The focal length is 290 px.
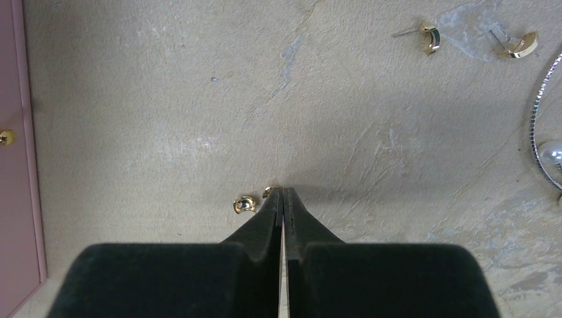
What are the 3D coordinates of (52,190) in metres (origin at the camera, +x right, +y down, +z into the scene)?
(-0.132, 0.015, 0.160)

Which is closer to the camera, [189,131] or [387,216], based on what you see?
[189,131]

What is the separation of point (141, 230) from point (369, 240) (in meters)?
0.137

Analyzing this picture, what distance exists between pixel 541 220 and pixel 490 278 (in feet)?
0.160

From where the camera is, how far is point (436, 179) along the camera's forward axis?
155 mm

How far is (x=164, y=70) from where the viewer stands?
0.436ft

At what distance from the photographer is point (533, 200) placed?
6.31 inches

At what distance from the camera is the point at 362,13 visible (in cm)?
12.2

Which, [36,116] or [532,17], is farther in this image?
[36,116]

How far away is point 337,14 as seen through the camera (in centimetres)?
12.3

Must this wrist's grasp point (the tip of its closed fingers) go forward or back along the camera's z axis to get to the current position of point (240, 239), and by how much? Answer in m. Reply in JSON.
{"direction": "back", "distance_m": 0.069}

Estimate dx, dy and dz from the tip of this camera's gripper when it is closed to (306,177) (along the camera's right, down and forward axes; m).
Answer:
(0.012, -0.008, 0.006)

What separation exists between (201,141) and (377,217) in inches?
4.20

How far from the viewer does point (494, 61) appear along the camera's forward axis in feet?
0.427

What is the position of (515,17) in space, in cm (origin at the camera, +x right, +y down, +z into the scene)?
(9.9, -6.3, 12.2)

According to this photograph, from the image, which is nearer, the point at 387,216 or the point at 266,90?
the point at 266,90

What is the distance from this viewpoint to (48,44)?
12.8 centimetres

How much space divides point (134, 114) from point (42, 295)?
0.156 m

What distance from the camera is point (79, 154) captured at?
0.151 meters

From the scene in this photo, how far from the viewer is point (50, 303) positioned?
0.199 m

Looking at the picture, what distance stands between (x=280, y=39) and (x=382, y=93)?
0.054 metres

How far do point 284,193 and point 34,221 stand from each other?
5.77 inches

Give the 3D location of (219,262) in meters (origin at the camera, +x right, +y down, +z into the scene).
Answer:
(-0.008, 0.011, 0.033)

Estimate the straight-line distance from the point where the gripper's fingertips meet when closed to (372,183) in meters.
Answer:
0.049

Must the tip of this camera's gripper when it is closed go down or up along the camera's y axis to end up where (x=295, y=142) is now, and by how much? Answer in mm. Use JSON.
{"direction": "up", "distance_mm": 26}
